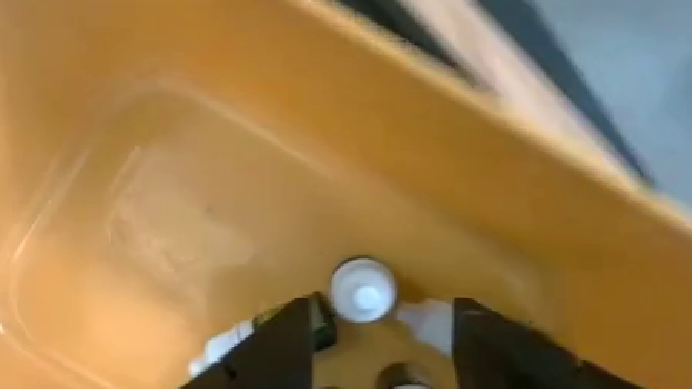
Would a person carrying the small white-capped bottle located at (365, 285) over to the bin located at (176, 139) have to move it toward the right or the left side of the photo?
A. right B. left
B
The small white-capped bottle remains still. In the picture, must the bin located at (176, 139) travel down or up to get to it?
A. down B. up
A
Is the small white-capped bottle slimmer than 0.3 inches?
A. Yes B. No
B
